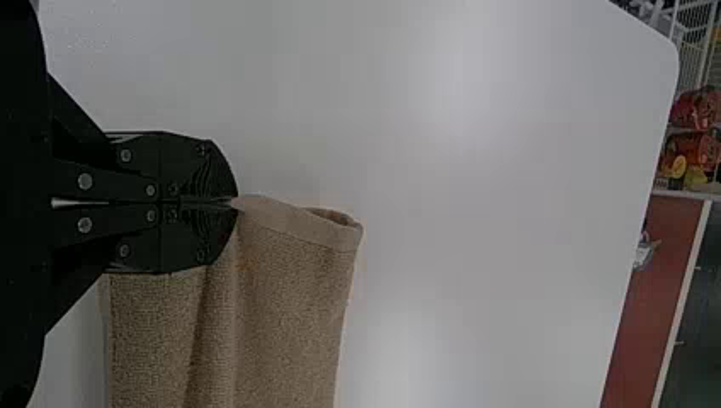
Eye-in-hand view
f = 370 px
**Question:** Estimate the distance between the camera and the spot at (689,317).
**Answer:** 247.1 cm

**Question:** What's the z-distance of the spot at (381,315) from the camera?
**Answer:** 30.0 cm

**Question:** Between the spot at (562,175) and the spot at (641,150), which is nearer the lens?
**Answer:** the spot at (562,175)

